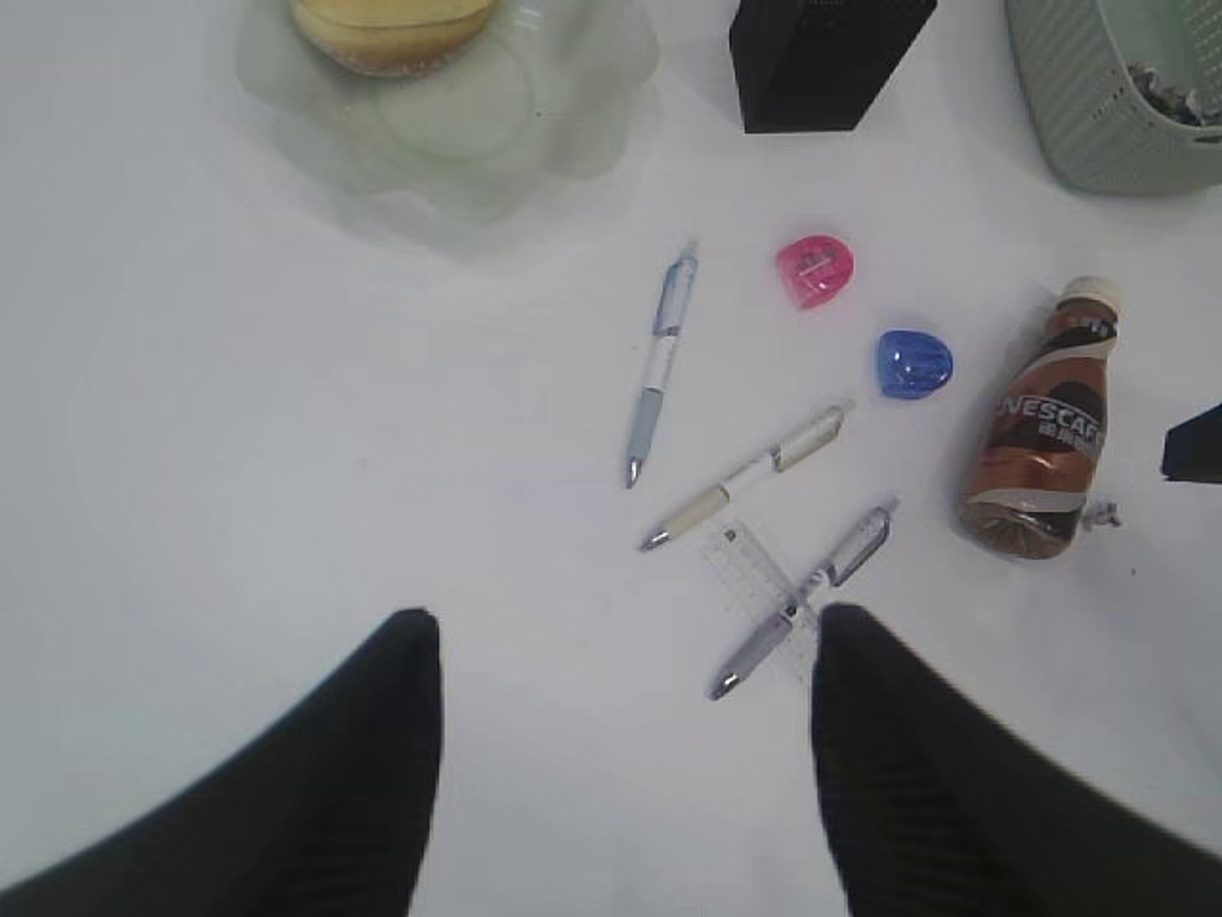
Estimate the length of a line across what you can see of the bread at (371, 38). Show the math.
True span ≈ 8.7 cm
Edges: (310, 38), (470, 38)
Span in pixels = 470 - 310 = 160 px
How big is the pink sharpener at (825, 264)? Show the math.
True span ≈ 4.0 cm
Edges: (785, 285), (850, 252)
Span in pixels = sqrt((850 - 785)^2 + (285 - 252)^2) = 73 px
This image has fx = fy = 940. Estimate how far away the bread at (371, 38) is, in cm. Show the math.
Distance = focal length * true span / span in pixels = 940 * 8.7 / 160 = 51.1 cm
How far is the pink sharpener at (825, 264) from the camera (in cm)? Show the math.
Distance = focal length * true span / span in pixels = 940 * 4.0 / 73 = 51.5 cm
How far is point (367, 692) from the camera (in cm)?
9.4
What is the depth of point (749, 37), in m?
0.545
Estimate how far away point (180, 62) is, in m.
0.525
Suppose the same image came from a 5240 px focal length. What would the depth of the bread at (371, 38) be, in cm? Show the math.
Distance = focal length * true span / span in pixels = 5240 * 8.7 / 160 = 284.9 cm
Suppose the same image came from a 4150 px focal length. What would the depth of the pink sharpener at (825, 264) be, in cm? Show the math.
Distance = focal length * true span / span in pixels = 4150 * 4.0 / 73 = 227.4 cm
